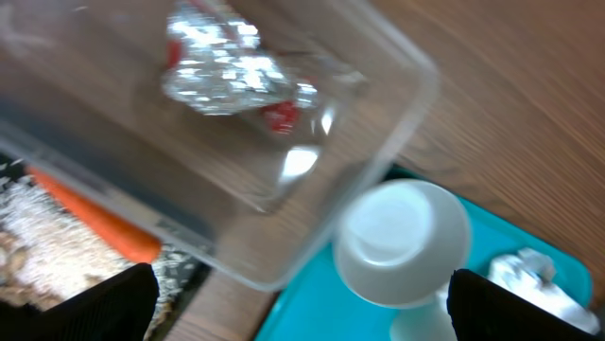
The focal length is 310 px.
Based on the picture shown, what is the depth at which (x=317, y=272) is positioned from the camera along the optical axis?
319mm

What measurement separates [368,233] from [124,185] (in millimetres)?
237

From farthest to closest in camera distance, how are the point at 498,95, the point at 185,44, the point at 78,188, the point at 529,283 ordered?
1. the point at 529,283
2. the point at 498,95
3. the point at 78,188
4. the point at 185,44

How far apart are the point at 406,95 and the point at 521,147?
13.2 centimetres

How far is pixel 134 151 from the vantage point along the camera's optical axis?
27.8cm

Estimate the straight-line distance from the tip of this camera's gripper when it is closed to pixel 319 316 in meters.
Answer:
0.270

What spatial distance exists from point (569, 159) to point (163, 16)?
407 millimetres

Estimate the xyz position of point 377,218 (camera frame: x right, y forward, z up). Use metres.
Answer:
(0.073, 0.304, -0.047)

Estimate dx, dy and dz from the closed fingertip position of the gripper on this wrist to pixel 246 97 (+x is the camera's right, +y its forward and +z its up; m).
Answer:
(-0.045, 0.148, 0.092)

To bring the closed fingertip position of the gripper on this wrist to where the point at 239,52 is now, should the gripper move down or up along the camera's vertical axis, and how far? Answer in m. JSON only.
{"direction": "up", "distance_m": 0.123}

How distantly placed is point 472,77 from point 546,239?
19.9 centimetres

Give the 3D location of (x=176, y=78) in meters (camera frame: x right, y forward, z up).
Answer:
(-0.099, 0.237, 0.072)

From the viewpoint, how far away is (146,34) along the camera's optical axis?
25.5 cm

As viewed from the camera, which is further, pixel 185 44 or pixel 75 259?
pixel 75 259

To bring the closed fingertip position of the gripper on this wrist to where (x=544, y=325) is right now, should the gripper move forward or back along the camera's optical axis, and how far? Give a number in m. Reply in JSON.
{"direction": "back", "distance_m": 0.034}

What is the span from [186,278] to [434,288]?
0.241m

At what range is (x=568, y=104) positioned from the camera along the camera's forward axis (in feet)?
0.963

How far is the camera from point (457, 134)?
29.4 cm

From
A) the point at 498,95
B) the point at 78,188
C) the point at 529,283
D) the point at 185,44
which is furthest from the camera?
the point at 529,283

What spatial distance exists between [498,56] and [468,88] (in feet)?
0.125

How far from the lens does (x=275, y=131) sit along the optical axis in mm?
278

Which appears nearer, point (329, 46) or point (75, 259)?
point (329, 46)

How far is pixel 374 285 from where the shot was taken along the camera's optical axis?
292 mm

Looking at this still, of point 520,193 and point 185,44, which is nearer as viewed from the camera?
point 185,44

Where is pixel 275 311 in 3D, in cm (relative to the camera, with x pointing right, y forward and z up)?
(-3.0, 32.6, -14.9)

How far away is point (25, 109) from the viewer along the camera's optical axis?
263 mm

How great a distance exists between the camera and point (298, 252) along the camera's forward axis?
314 mm
